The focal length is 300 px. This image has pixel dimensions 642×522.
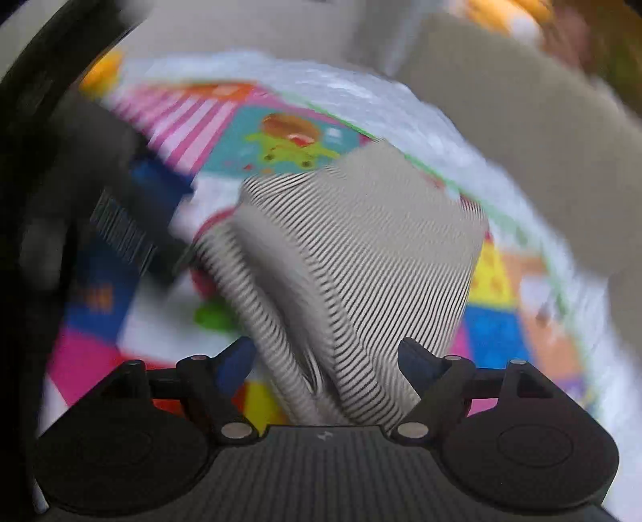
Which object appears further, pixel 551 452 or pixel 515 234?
pixel 515 234

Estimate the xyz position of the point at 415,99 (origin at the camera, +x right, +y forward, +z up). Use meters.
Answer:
(0.247, 0.689, 0.466)

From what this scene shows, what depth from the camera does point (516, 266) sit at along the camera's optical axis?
1.102 feet

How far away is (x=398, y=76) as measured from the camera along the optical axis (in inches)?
31.45

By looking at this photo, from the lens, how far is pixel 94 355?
6.09 inches

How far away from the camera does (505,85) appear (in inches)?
19.72

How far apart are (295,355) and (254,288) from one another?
4.1 cm

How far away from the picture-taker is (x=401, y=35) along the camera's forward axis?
116.2cm

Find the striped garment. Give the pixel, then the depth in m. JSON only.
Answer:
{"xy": [361, 257], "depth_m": 0.214}

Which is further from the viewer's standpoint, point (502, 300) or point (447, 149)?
point (447, 149)

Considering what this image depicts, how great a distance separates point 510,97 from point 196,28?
1.431 metres

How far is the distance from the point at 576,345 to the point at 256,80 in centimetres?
65.2

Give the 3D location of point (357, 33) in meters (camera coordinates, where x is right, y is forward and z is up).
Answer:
(0.178, 1.222, 1.277)

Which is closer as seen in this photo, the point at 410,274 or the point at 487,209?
the point at 410,274

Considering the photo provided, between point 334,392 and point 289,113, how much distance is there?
39.5 centimetres

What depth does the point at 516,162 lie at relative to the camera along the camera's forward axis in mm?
528

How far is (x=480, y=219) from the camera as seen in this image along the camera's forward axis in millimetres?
309

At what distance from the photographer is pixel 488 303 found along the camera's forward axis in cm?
28.4
